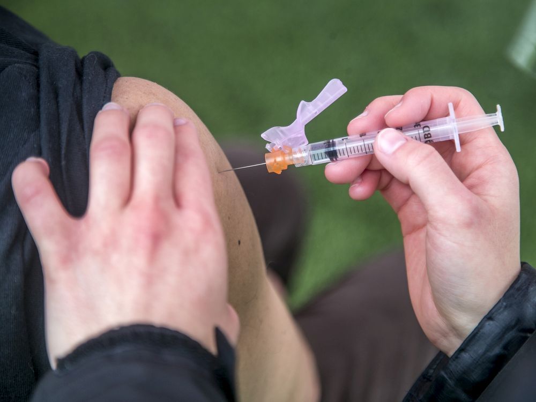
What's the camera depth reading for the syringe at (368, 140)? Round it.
Approx. 12 inches

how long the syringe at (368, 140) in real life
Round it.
Approx. 5 inches

